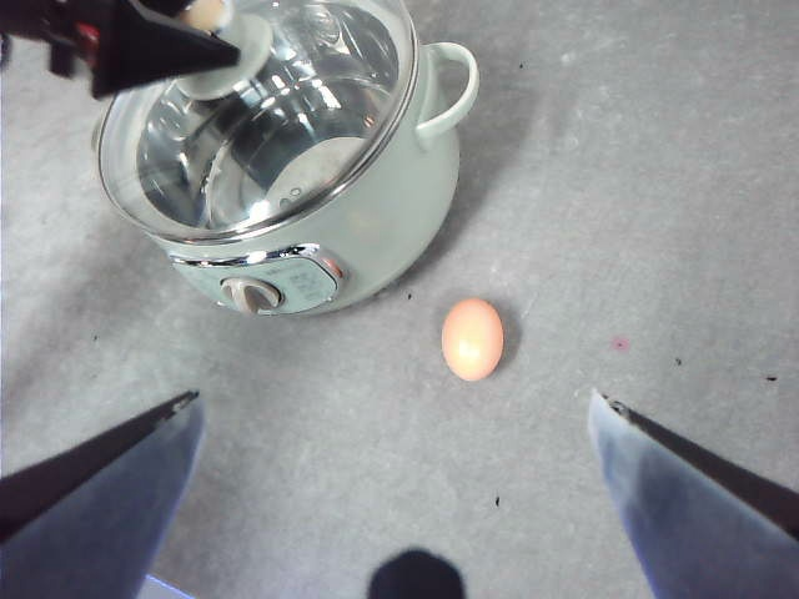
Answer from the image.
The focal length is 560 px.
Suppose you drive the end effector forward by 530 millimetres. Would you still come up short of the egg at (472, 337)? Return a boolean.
False

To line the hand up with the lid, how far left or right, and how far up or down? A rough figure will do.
Translate 162 millimetres left and 12 millimetres up.

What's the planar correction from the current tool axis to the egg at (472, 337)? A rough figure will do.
You'd move 43 millimetres right and 89 millimetres down.

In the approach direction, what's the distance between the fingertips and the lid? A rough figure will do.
378 millimetres along the approach axis.

